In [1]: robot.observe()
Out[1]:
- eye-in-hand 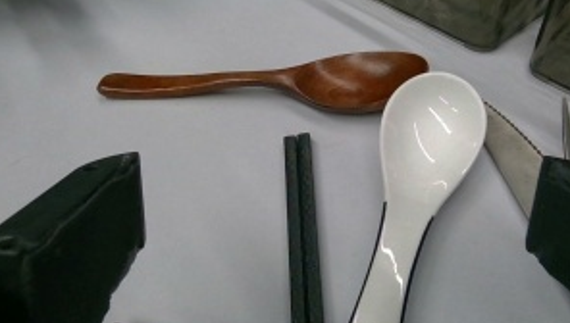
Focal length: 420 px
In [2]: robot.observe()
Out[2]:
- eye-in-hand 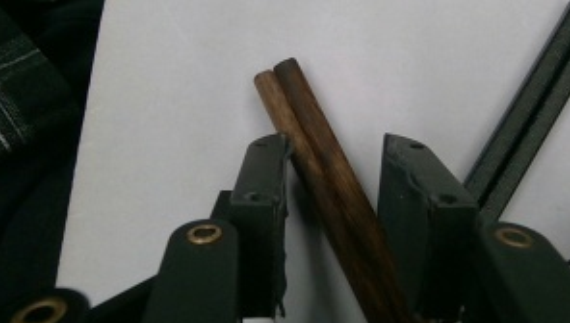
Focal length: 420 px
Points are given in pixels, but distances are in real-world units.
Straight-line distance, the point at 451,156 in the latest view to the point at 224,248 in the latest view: 7 cm.
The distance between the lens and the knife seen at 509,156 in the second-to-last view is 17 cm.
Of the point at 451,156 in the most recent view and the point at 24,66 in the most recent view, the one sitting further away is the point at 24,66 in the most recent view.
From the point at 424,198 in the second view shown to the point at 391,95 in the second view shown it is 5 cm.
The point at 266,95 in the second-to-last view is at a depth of 22 cm.
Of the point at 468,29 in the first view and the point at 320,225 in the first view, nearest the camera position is the point at 320,225 in the first view.
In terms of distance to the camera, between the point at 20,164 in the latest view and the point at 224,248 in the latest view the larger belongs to the point at 20,164 in the latest view.
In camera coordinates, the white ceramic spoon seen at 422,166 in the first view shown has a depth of 16 cm.
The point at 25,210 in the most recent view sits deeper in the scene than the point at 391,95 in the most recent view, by 7 cm.
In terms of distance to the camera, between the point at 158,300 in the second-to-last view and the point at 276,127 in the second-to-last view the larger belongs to the point at 276,127 in the second-to-last view.
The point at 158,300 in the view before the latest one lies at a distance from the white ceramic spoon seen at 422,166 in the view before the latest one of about 11 cm.
